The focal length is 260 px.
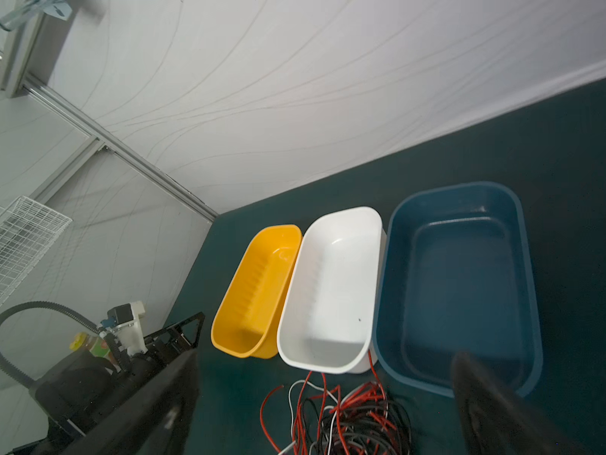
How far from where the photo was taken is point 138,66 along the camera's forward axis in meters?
0.580

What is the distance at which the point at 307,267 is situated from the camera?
479mm

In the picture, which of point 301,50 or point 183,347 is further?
point 183,347

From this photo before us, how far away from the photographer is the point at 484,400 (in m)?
0.072

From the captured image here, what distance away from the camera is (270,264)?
615 mm

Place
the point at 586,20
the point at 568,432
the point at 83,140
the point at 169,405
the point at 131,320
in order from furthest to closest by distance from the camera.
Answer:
the point at 83,140 > the point at 131,320 > the point at 586,20 > the point at 568,432 > the point at 169,405

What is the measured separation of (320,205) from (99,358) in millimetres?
472

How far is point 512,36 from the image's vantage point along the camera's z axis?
14.28 inches

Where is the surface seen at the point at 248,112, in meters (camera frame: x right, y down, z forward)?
(-0.123, -0.252, 0.604)

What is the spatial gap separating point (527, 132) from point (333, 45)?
352 millimetres

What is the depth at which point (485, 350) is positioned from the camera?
27.8 cm

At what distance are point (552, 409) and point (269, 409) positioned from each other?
370 millimetres

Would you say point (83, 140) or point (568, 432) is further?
point (83, 140)

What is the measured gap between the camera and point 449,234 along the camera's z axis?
0.370 meters

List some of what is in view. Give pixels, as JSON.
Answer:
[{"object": "cables", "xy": [346, 417]}]

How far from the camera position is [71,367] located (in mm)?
406

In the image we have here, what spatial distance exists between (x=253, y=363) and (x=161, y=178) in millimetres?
657

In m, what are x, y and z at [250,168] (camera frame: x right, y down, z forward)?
(-0.149, -0.163, 0.760)
